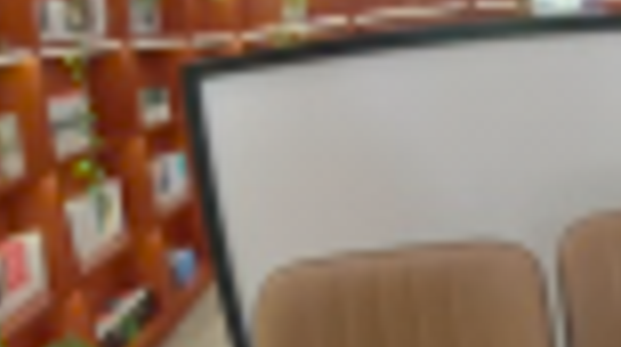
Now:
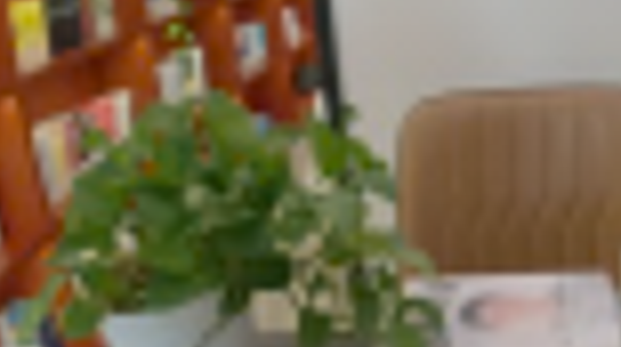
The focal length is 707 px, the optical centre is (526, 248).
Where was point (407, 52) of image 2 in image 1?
[291, 198]
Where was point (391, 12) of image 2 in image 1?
[272, 154]
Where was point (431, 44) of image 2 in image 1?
[316, 188]
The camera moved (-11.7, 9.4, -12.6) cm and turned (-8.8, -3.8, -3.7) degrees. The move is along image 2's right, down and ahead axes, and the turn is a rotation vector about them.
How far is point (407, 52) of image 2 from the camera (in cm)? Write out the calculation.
Same point in image 1: (291, 198)
Lens distortion: too large to triangulate
Estimated depth ≈ 158.7 cm
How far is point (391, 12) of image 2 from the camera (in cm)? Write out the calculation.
Same point in image 1: (272, 154)
Lens distortion: too large to triangulate
Estimated depth ≈ 154.9 cm
